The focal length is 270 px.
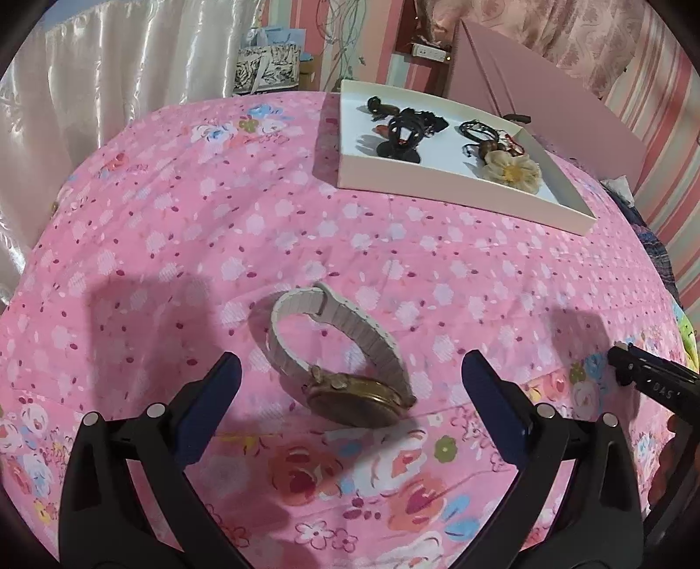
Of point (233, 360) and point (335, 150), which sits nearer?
point (233, 360)

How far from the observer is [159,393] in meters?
0.109

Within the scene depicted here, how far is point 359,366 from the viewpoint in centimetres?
14.0

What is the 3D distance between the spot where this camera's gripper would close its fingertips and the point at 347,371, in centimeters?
1.5

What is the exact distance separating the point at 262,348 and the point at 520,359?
16.4cm

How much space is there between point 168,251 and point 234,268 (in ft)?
0.184

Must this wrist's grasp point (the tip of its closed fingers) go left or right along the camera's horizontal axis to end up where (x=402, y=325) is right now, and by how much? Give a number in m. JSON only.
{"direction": "right", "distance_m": 0.031}

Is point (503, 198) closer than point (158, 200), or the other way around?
point (158, 200)

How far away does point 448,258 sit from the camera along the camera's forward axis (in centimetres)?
19.3

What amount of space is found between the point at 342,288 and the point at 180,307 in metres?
0.101

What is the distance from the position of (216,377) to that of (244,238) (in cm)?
11.3

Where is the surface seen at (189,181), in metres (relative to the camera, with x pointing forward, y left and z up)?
(0.194, 0.139, 0.085)

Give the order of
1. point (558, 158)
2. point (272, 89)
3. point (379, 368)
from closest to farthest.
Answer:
point (379, 368) < point (558, 158) < point (272, 89)

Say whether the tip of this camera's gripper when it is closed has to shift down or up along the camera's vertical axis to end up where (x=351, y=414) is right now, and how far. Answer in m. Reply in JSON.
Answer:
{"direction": "down", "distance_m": 0.025}

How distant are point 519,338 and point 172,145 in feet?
1.218

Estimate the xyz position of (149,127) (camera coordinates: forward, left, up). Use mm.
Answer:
(257, 282, 215)

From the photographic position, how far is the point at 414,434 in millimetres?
121

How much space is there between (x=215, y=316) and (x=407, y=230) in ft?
0.486

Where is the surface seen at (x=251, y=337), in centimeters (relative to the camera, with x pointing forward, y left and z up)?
(13.9, 5.4, -3.1)

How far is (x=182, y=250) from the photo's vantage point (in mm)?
161

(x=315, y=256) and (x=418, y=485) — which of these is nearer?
(x=418, y=485)

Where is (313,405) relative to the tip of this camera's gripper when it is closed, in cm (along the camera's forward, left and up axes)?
(-1.9, 1.6, -2.2)

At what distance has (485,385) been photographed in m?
0.085

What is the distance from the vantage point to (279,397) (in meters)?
0.124

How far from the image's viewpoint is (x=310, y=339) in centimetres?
14.5

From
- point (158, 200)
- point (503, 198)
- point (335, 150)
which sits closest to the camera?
point (158, 200)

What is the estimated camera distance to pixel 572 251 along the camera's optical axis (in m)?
0.234
